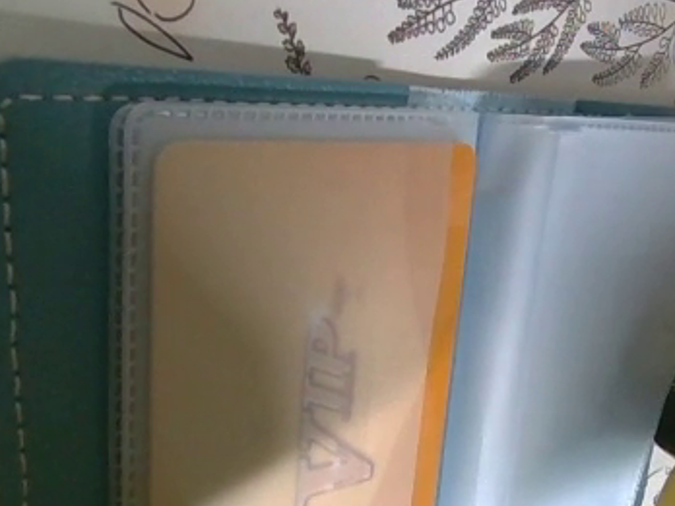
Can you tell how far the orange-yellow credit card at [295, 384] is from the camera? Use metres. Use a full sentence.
The distance from the camera to the orange-yellow credit card at [295, 384] is 0.099 m.

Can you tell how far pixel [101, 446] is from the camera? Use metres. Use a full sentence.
The distance from the camera to pixel [101, 446] is 0.083 m.

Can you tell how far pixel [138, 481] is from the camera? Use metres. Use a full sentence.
The distance from the camera to pixel [138, 481] is 0.086 m.

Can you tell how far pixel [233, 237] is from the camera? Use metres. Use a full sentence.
The distance from the camera to pixel [233, 237] is 0.087 m.

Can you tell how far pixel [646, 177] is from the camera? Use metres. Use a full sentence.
The distance from the camera to pixel [646, 177] is 0.133 m.

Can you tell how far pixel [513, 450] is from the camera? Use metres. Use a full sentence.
The distance from the camera to pixel [513, 450] is 0.132 m.

